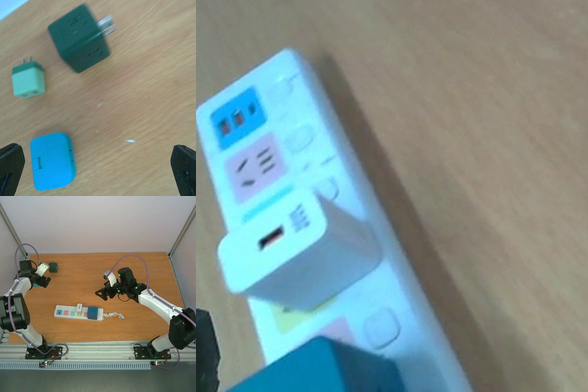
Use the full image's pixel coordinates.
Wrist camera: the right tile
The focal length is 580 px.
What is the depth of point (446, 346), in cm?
26.6
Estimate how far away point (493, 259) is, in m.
0.296
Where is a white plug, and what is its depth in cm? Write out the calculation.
Position in the image: (296, 246)
Edge pixels: (236, 292), (356, 216)
Size in the image = sqrt((356 - 236)**2 + (292 - 216)**2) = 142 px
Actual size ~ 6.1 cm
Distance from the camera = focal length * actual size / size in the image = 580 * 6.1 / 142 = 24.9 cm
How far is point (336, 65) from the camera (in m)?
0.394
